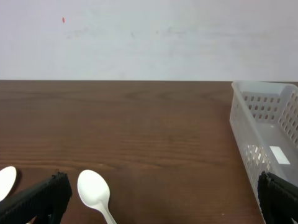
### If you want to line up with the white basket seen at x=291, y=124, is it a left or a right move?
Right.

### Determine if the end effector, advanced 57cm along its pointing direction, would still be short of the white basket seen at x=291, y=124. (yes/no)
No.

